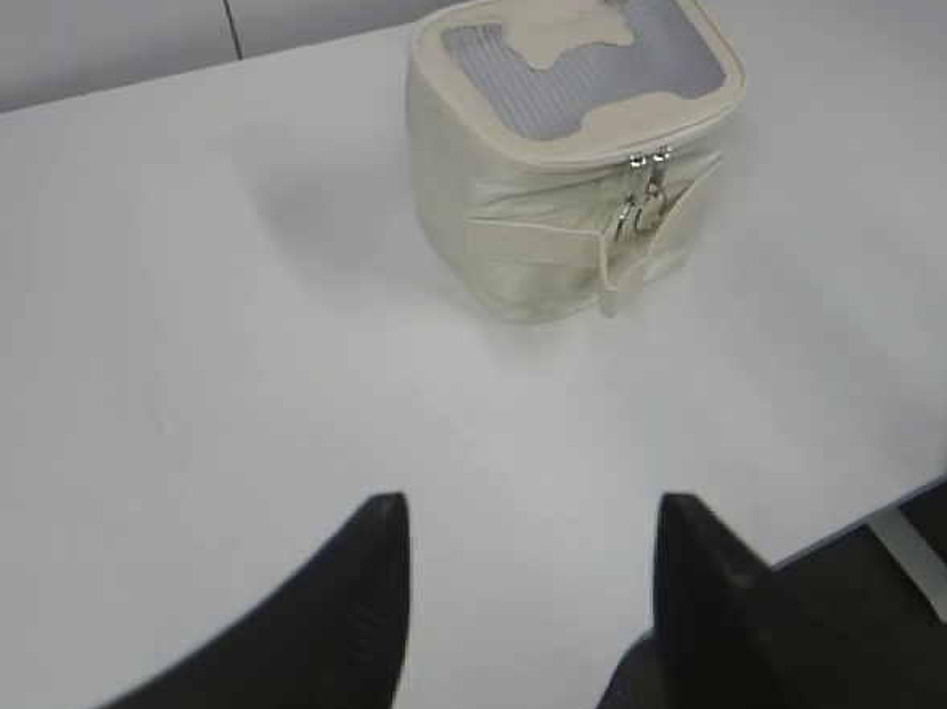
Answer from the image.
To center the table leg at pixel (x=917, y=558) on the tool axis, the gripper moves 20.4 cm right and 18.3 cm down.
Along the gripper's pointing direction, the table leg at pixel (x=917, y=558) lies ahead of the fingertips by 24.6 cm.
